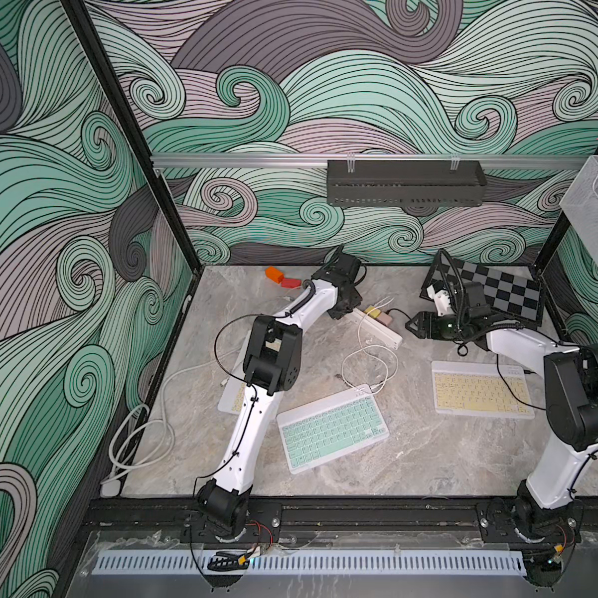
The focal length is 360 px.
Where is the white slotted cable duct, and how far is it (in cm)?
(106, 562), 70.9 cm
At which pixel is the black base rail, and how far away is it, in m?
(385, 515), 0.770 m
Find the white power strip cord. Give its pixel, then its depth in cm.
(110, 489), 79.4 cm
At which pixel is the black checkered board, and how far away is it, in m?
(516, 294), 1.109 m
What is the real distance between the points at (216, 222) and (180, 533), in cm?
84.7
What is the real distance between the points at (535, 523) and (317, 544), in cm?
41.8
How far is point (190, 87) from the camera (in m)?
0.847
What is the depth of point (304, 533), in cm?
74.0
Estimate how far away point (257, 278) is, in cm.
120.9
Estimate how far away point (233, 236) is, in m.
1.186
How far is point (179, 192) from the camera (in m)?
1.068
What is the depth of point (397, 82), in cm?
84.2
